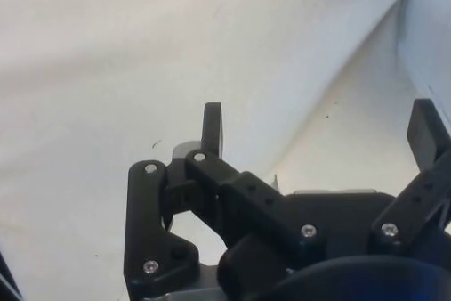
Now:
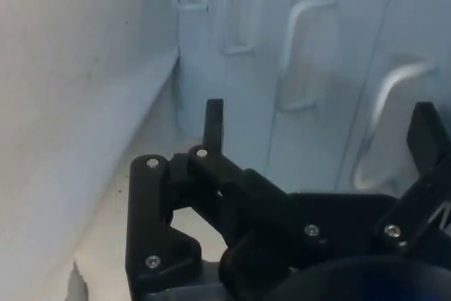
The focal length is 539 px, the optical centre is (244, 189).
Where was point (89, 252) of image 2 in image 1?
[289, 171]
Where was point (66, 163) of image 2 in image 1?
[284, 79]
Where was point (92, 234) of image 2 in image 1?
[295, 154]
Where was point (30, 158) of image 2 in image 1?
[256, 70]
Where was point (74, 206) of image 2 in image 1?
[284, 121]
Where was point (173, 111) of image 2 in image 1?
[393, 42]
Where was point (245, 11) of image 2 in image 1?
out of view
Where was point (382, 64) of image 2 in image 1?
out of view
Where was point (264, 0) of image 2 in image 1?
out of view
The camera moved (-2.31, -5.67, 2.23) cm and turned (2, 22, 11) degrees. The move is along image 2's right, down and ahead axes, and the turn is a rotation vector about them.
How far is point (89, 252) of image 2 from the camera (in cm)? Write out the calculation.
Match in image 1: (289, 171)
Lens distortion: small
Without the rotation = (289, 171) rotated by (-2, -22, -11) degrees = (76, 202)
Parallax in y = 202 - 252 = -50 px
Pixels from centre = 202 - 189 = 13 px
Depth = (focal length * move down - pixels from centre * move ahead) / parallax = (539 * (-5.67) - 13 * 2.23) / (-50) = (-3056.13 - 28.99) / (-50) = -3085.12 / (-50) = 61.7 cm
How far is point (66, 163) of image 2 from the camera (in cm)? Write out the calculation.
Match in image 1: (284, 79)
Lens distortion: small
Without the rotation = (284, 79) rotated by (-2, -22, -11) degrees = (52, 108)
Parallax in y = 108 - 163 = -55 px
Pixels from centre = 108 - 189 = -81 px
Depth = (focal length * move down - pixels from centre * move ahead) / parallax = (539 * (-5.67) - (-81) * 2.23) / (-55) = (-3056.13 - (-180.63)) / (-55) = -2875.5 / (-55) = 52.3 cm
